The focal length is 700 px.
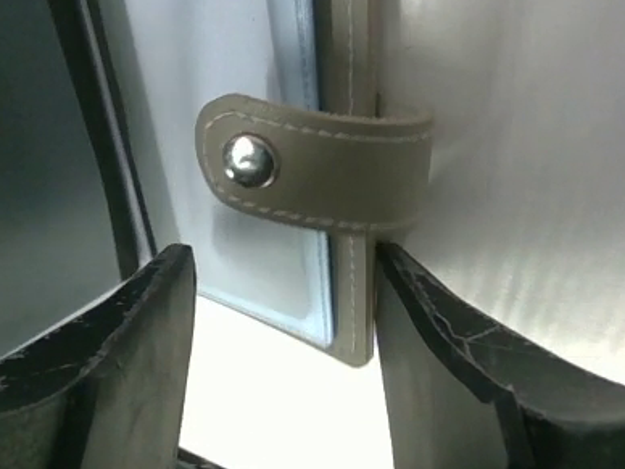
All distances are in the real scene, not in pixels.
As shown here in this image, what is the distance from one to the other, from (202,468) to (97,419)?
0.181 metres

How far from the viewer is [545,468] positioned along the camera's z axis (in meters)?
0.051

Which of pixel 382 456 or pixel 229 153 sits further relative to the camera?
pixel 382 456

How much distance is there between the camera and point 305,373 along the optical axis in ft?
0.617

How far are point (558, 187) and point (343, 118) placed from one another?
4.2 cm

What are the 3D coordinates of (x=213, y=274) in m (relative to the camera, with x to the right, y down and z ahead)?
(-0.024, 0.010, 0.172)

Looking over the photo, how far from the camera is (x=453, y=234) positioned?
0.466 feet

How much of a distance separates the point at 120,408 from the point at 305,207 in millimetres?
52

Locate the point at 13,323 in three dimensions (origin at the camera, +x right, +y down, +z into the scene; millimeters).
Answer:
(-66, 20, 154)

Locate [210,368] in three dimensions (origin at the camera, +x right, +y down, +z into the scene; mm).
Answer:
(-30, 39, 207)

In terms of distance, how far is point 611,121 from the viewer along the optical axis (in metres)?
0.115

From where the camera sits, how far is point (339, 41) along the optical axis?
11.8 cm

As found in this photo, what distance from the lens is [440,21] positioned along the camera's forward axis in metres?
0.118

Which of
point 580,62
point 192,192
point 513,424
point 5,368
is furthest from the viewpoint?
point 192,192

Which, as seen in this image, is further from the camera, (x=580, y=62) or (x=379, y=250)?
(x=379, y=250)

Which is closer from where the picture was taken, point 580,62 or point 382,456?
point 580,62

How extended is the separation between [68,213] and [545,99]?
0.339ft

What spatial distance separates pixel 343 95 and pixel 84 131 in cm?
6.4

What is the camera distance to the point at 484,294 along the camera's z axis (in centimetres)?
14.7

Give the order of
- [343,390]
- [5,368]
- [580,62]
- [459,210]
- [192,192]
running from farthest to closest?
1. [343,390]
2. [192,192]
3. [459,210]
4. [580,62]
5. [5,368]

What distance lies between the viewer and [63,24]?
0.141 metres

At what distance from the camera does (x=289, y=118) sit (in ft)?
0.378
